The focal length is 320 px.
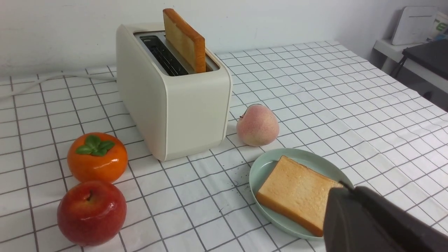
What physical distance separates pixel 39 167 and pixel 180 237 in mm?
249

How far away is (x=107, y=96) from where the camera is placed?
66.1 cm

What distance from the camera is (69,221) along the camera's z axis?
0.37m

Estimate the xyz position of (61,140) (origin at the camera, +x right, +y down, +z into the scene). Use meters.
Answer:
(-0.281, 0.018, 0.543)

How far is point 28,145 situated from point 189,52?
0.31 m

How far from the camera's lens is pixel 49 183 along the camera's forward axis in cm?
47.2

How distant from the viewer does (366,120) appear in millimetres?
758

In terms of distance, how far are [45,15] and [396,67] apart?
1.15m

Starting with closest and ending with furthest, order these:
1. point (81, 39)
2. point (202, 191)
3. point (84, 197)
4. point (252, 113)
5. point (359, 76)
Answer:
point (84, 197)
point (202, 191)
point (252, 113)
point (81, 39)
point (359, 76)

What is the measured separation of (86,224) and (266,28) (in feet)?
2.47

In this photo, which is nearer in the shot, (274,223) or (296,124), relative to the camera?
(274,223)

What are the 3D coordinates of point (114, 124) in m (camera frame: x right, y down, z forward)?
(-0.209, -0.011, 0.596)

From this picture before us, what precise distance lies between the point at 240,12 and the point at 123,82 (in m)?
0.42

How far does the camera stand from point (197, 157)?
565 millimetres

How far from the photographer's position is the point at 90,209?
14.81 inches

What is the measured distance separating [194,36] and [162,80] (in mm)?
77

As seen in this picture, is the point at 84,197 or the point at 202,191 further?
the point at 202,191

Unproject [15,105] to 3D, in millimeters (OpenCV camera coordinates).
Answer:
(-394, -46, 592)

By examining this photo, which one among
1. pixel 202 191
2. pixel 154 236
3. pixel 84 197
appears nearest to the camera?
pixel 84 197

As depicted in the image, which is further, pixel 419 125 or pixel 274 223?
pixel 419 125

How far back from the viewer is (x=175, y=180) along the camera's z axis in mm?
515

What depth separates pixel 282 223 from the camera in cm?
48.1

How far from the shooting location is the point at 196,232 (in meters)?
0.45
